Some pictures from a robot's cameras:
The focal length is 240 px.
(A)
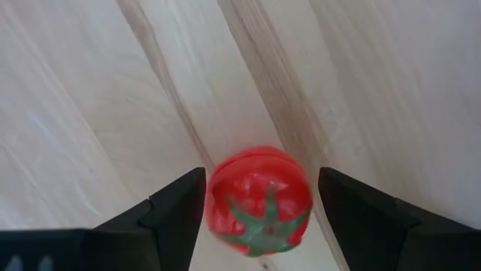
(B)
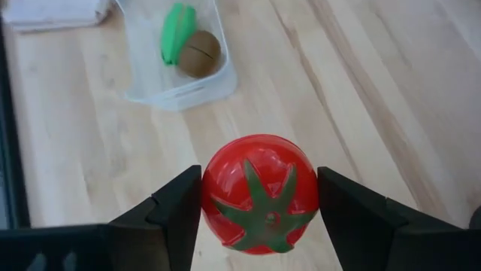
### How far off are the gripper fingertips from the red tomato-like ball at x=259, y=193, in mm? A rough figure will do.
Around 18 mm.

